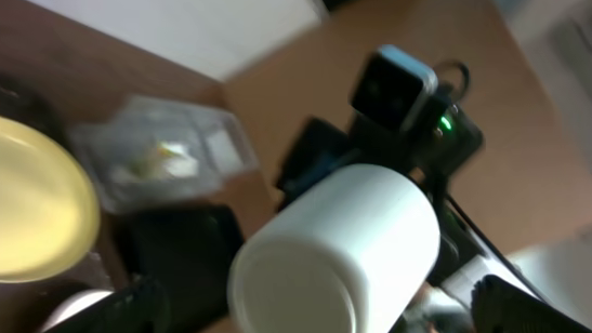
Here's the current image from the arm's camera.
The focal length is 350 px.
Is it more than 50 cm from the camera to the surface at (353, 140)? No.
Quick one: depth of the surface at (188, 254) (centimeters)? I'd say 59.2 cm.
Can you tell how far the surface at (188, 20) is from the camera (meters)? 0.745 m.
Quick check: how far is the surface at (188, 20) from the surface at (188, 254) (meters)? They're about 0.479 m apart.
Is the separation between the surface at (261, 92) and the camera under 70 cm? No.
